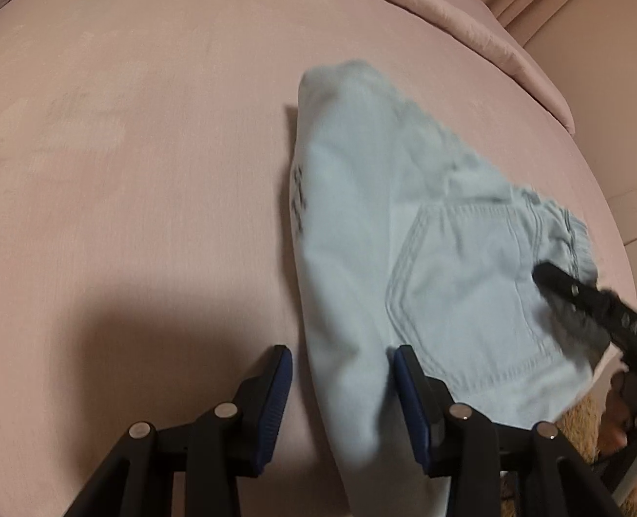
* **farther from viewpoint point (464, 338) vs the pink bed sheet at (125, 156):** point (464, 338)
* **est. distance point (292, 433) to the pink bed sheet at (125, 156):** 5 inches
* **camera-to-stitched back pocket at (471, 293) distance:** 6 inches
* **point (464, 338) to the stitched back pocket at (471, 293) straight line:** 1 inch
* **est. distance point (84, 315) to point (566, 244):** 12 inches
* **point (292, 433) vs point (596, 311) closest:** point (292, 433)
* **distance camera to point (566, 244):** 7 inches
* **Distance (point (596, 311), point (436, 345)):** 5 inches
